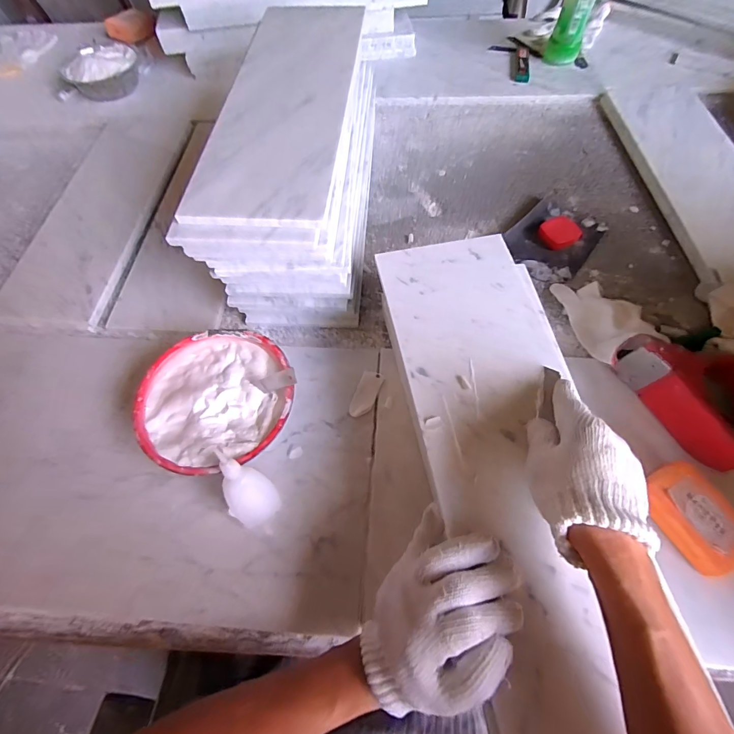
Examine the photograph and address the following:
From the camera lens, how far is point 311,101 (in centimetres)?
47.0

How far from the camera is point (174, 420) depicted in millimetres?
419

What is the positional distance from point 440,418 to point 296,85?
1.453ft

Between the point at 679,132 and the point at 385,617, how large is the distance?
0.87m

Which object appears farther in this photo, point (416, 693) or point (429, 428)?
point (429, 428)

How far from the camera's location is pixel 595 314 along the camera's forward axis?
49.3cm

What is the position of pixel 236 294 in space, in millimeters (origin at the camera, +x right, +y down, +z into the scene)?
(-162, -90, 481)

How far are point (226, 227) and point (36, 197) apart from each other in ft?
1.71

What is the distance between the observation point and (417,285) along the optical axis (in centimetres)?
42.9

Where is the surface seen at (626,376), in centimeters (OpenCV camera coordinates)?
(30.2, 1.1, 45.3)

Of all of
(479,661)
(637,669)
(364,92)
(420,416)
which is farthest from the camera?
(364,92)

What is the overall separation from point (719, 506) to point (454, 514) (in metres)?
0.27

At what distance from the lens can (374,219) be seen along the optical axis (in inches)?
24.42

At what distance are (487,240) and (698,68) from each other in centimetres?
77.8

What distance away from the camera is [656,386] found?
0.43m

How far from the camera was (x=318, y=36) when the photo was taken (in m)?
0.54

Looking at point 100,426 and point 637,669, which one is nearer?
point 637,669

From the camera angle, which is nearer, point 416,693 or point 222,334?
point 416,693

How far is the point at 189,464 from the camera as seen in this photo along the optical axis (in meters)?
0.39

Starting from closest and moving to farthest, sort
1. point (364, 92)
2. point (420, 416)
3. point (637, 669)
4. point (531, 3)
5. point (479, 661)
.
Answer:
point (637, 669) → point (479, 661) → point (420, 416) → point (364, 92) → point (531, 3)

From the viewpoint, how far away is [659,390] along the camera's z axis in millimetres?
429

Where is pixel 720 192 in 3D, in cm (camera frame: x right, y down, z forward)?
(54.2, -26.8, 59.7)

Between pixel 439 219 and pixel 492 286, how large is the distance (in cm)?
24.0
